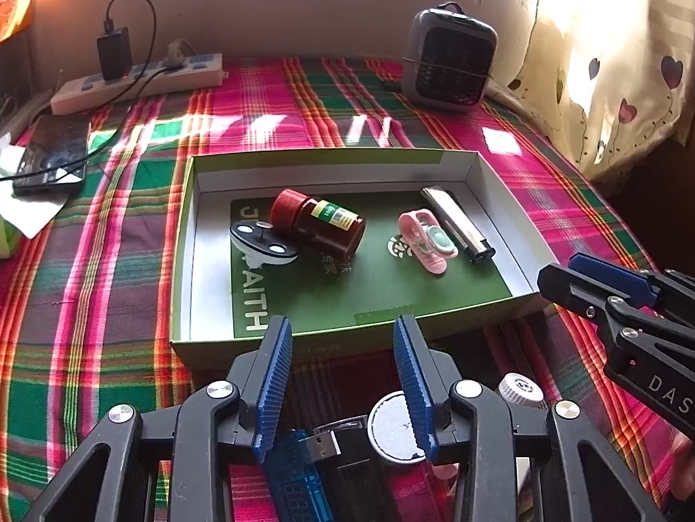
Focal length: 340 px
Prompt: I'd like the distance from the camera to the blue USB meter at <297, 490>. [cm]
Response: About 11.4 centimeters.

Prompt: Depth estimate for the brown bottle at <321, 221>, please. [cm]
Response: Estimated at 20.6 centimeters.

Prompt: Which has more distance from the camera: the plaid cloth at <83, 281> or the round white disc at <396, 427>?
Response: The plaid cloth lies farther out.

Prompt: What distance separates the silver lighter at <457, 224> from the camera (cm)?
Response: 24.8 centimeters.

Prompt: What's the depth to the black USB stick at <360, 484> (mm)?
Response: 116 millimeters from the camera.

